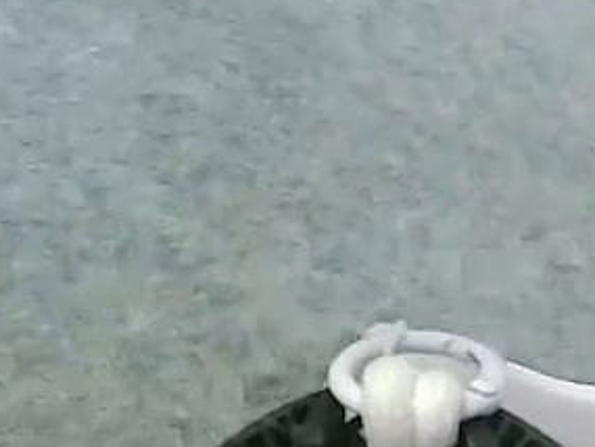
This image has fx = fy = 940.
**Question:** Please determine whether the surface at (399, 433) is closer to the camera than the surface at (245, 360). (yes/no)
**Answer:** yes

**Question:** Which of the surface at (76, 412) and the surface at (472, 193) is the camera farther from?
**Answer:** the surface at (472, 193)

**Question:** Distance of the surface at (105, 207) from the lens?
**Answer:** 341 mm

